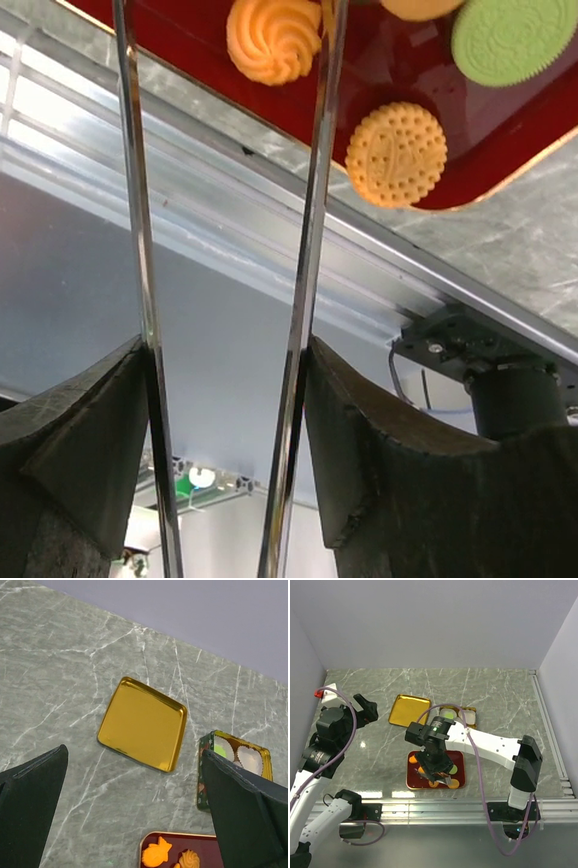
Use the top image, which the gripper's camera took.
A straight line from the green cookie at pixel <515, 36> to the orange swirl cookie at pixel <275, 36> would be 9.5cm long.
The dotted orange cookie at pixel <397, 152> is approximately 4.8cm in width.
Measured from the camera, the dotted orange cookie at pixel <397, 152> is 21.9cm away.
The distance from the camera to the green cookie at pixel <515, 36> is 18.4cm.
